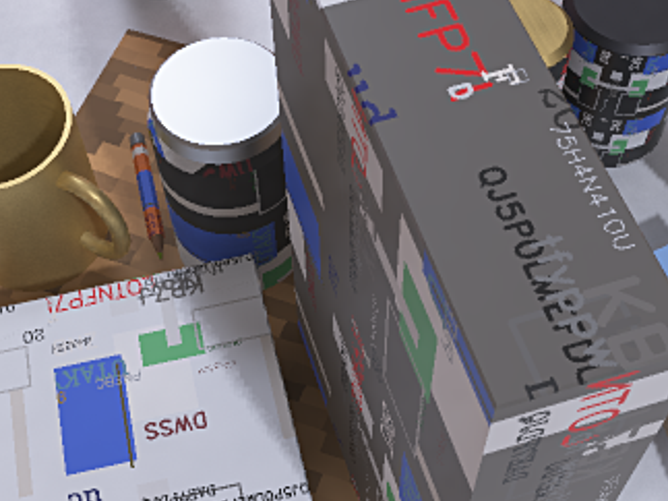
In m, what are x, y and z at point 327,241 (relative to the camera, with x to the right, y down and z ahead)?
(-0.003, -0.004, 0.439)

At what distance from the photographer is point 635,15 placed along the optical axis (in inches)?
23.93

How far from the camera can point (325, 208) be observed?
0.421 m

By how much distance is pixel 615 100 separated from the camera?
0.632 metres

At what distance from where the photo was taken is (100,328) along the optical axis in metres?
0.574

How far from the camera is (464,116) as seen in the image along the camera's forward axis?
11.99 inches

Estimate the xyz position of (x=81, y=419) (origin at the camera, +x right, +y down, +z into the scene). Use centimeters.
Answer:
(-12.4, 8.3, 54.9)

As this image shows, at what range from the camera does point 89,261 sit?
0.658 metres

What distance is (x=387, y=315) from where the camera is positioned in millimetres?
360

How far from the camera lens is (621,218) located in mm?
288

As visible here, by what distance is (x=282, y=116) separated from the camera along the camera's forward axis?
0.466 metres
